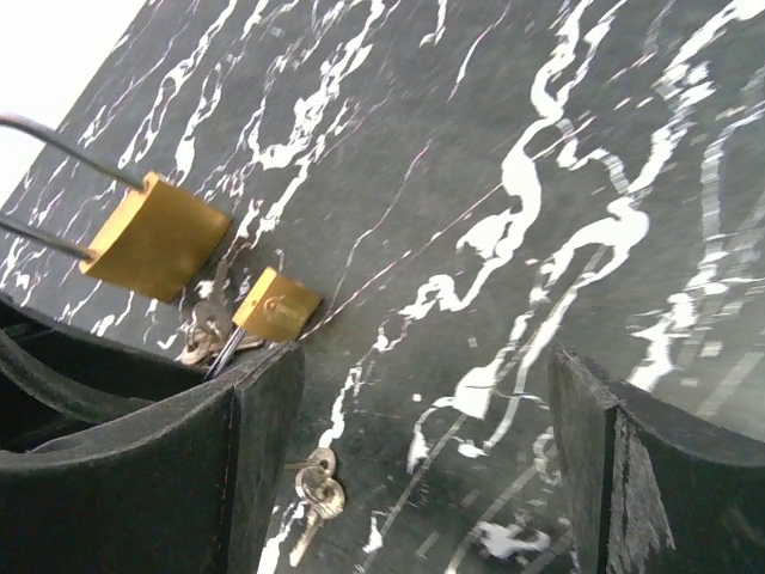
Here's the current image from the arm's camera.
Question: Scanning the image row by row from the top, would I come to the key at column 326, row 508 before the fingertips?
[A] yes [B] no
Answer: B

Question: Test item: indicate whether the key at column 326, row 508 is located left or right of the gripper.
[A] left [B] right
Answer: A

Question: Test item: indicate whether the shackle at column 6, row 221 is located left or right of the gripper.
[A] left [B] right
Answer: A

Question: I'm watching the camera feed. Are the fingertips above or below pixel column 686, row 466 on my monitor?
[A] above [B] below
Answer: A

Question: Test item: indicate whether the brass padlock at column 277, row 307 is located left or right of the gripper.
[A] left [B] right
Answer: A

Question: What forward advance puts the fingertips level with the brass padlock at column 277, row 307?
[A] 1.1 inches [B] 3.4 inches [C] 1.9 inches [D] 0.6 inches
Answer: C

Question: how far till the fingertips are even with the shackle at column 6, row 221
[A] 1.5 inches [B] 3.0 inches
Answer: B

